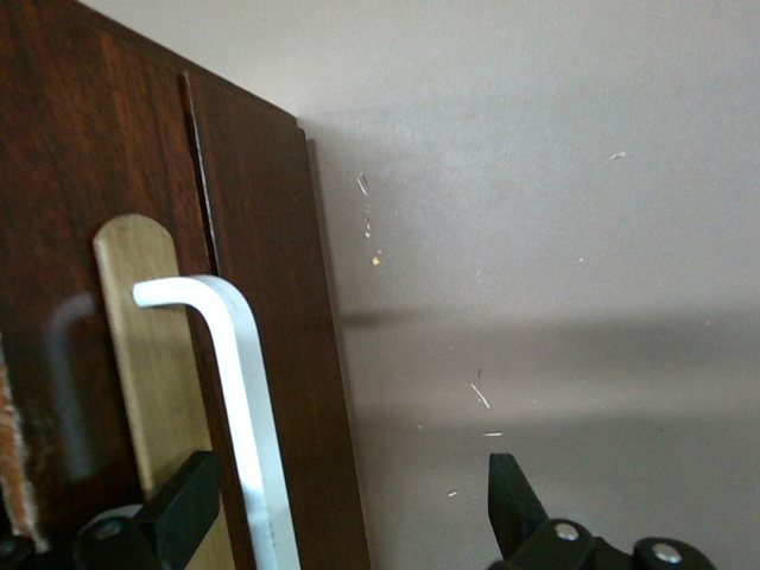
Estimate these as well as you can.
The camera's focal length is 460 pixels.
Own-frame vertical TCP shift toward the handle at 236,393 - up
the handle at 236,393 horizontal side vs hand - left
